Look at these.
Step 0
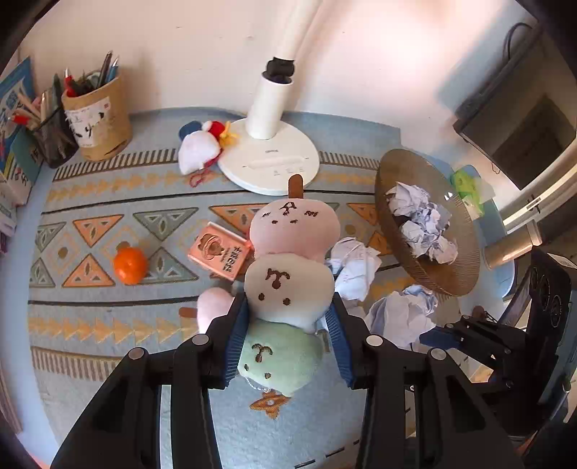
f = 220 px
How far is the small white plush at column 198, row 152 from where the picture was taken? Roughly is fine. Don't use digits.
twenty-five centimetres
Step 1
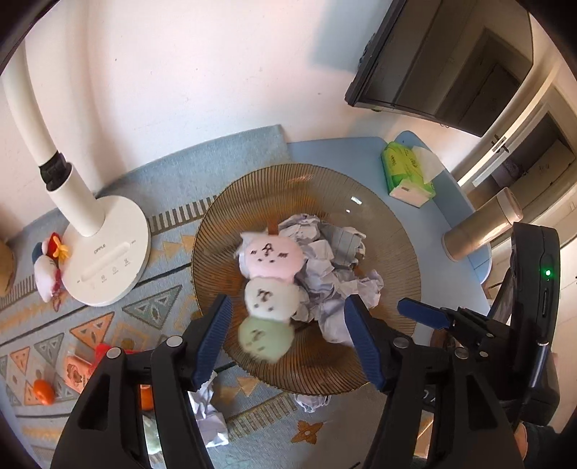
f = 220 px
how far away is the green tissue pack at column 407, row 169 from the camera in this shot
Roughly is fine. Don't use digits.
thirty-eight centimetres
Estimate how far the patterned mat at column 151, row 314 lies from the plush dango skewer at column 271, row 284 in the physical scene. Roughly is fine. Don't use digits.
sixteen centimetres
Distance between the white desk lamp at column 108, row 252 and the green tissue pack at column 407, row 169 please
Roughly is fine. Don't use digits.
fifty-two centimetres
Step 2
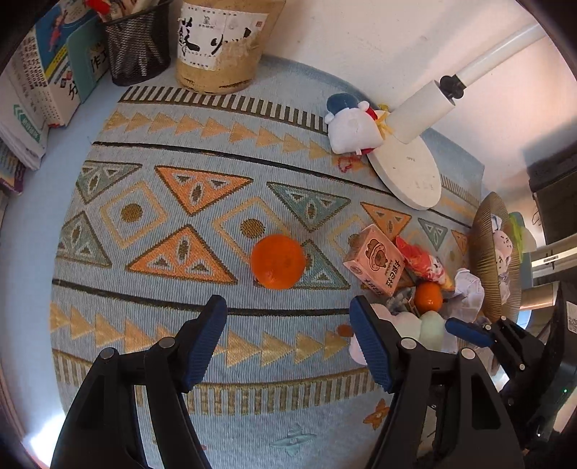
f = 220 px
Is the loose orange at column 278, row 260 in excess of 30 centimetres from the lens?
no
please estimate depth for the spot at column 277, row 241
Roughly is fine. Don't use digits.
fifteen centimetres
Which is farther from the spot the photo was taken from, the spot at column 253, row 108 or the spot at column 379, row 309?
the spot at column 253, row 108
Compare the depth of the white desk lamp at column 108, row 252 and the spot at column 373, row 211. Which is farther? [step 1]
the spot at column 373, row 211
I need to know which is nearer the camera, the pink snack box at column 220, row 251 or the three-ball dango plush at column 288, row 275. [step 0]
the three-ball dango plush
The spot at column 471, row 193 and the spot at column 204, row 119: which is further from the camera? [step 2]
the spot at column 471, row 193
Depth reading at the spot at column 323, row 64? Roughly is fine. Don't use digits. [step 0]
twenty-seven centimetres
